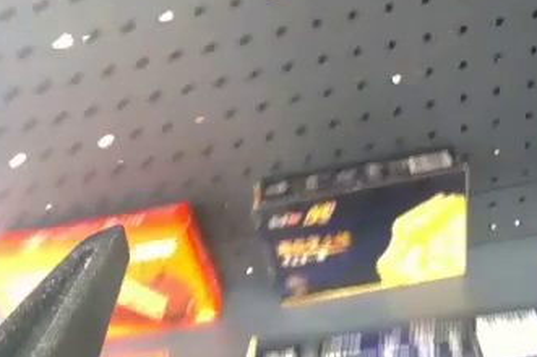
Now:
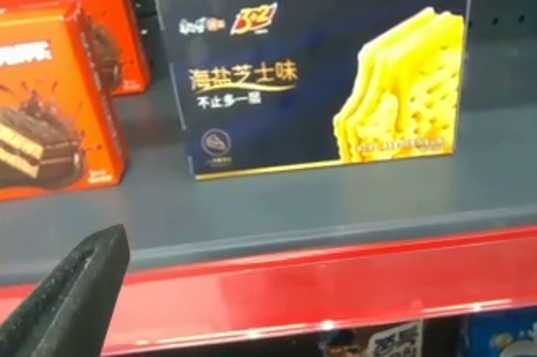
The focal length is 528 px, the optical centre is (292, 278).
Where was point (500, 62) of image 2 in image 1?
out of view
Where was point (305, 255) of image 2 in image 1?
out of view
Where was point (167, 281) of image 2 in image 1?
out of view
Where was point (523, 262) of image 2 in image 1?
out of view
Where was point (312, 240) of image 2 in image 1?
out of view
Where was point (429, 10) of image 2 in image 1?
out of view
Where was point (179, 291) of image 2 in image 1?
out of view
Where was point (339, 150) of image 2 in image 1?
out of view
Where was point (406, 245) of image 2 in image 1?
out of view
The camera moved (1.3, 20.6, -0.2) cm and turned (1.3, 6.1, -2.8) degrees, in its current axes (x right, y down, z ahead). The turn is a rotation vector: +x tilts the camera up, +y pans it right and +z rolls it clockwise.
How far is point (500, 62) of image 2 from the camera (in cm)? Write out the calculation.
Match in image 1: out of view, so can't triangulate
Estimated depth ≈ 45.5 cm
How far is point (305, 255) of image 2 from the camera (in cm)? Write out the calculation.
Match in image 1: out of view, so can't triangulate
Estimated depth ≈ 26.5 cm
